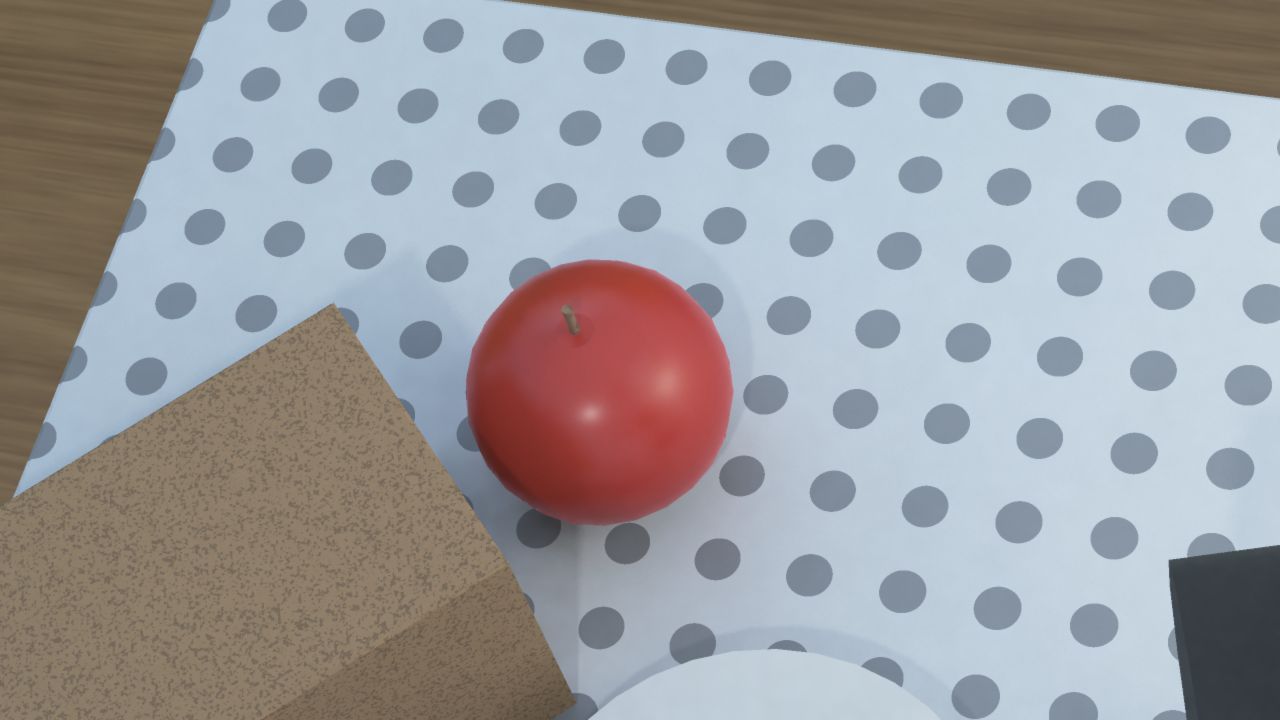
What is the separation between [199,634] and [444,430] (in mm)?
127

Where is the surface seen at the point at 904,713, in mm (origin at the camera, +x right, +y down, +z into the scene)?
(62, 82, 759)

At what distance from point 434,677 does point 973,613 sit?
0.14m

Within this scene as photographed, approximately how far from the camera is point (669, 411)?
0.78 m

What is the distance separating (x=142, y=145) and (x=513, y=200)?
1.09 metres

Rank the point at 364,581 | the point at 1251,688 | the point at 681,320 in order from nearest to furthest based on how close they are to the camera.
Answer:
the point at 1251,688
the point at 364,581
the point at 681,320

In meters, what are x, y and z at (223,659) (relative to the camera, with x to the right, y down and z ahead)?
(-0.094, 0.068, 0.735)

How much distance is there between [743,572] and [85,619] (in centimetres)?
16.6

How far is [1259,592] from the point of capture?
23.59 inches

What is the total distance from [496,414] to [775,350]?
0.293 ft

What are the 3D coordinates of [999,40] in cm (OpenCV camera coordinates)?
(20.5, -18.2, 186.1)

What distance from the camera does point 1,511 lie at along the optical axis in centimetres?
76.6

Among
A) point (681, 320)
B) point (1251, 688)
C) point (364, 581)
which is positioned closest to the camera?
point (1251, 688)

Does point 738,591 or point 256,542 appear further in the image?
point 738,591

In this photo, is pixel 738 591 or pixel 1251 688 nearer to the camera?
pixel 1251 688

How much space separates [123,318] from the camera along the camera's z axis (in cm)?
88.4

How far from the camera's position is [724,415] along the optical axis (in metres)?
0.80

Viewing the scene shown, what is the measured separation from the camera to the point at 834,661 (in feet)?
2.52

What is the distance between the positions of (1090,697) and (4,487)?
115.2cm

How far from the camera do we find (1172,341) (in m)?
0.82

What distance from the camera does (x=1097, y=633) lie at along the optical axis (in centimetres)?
78.7

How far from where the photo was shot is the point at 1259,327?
820mm
